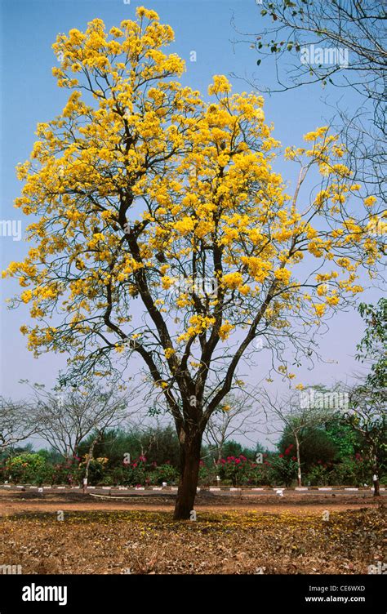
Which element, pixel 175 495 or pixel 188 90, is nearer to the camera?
pixel 188 90

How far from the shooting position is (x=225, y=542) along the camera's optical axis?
8.36 meters

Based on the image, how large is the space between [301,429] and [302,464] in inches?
44.3

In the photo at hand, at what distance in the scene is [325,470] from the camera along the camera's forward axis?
19.3 m

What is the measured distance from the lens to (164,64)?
34.7ft

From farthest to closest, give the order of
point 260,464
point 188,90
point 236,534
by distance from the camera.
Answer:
point 260,464, point 188,90, point 236,534

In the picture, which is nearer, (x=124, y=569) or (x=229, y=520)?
(x=124, y=569)

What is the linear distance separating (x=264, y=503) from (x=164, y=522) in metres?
4.95

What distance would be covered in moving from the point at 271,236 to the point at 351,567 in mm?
5370

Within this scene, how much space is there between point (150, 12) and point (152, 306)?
513 cm

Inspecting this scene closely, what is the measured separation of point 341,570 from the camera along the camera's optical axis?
21.7ft

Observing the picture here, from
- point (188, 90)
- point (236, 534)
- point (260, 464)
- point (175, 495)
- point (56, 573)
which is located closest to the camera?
point (56, 573)

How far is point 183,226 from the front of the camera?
9.15 metres

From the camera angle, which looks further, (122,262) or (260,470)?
(260,470)

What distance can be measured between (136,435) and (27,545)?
1223cm

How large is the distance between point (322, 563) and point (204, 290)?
4516 mm

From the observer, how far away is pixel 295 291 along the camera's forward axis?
34.2 feet

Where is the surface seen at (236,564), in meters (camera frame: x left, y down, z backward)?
(-0.48, 2.91, -6.89)

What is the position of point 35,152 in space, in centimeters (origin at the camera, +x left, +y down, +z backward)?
(280, -274, -1080)

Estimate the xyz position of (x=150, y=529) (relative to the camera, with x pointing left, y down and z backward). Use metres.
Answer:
(0.67, 3.47, -9.50)

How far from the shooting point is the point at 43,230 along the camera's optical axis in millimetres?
10906

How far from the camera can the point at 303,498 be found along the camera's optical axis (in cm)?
1561

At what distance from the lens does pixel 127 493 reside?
57.4 ft
